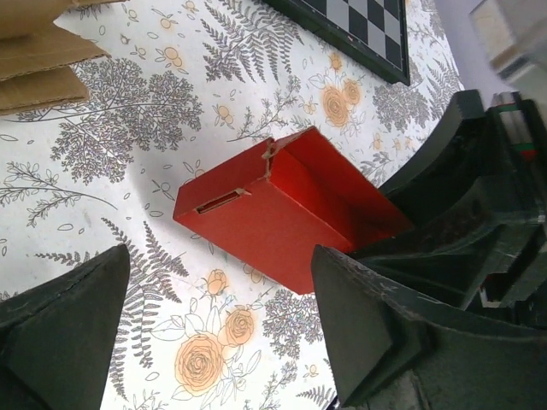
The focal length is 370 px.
1. Horizontally, is the gripper on the left of the black-and-white checkered board at pixel (x=372, y=25)? Answer in JSON.
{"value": true}
2. So if the black-and-white checkered board at pixel (x=372, y=25) were to go to where the box at pixel (x=284, y=200) is, what's that move in the camera's left/right, up/down and forward/back? In mm, please. Count right and down and forward as positive. Answer in JSON.
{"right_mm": -141, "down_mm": 210, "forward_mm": -239}
